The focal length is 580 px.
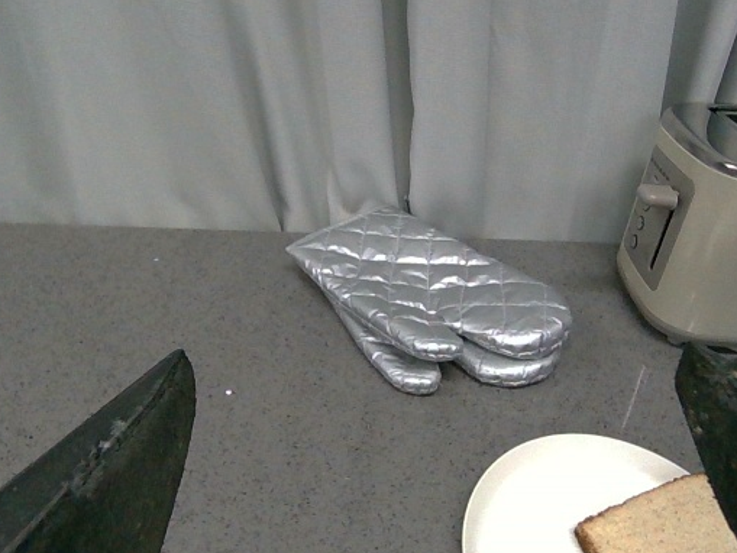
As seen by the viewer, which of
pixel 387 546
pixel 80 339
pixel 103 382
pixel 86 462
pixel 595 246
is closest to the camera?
pixel 86 462

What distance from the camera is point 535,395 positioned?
1.591 feet

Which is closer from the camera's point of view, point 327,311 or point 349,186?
point 327,311

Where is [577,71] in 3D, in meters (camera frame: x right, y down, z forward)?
(0.210, -0.206, 0.570)

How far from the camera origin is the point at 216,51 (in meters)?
0.569

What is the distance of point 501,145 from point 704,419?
0.567 m

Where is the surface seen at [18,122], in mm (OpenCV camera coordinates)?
(-385, -170, 628)

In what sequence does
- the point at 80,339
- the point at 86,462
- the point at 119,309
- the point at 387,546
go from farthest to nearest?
1. the point at 119,309
2. the point at 80,339
3. the point at 387,546
4. the point at 86,462

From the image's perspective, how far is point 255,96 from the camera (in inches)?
23.96

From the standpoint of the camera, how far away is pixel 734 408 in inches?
3.28

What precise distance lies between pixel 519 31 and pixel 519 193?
0.591 feet

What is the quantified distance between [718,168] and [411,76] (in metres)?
0.286

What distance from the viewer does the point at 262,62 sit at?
58.8cm

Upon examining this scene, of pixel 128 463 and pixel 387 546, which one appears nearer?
pixel 128 463

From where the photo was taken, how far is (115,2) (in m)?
0.553

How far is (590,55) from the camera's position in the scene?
1.829ft

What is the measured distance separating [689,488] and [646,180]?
28.1 centimetres

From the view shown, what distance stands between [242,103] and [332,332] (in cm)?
26.0

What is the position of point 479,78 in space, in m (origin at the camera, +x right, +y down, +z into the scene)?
(0.111, -0.196, 0.565)

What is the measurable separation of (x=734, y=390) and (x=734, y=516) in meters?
0.019

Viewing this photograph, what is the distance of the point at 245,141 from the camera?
624 millimetres

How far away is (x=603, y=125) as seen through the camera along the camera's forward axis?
1.949 feet
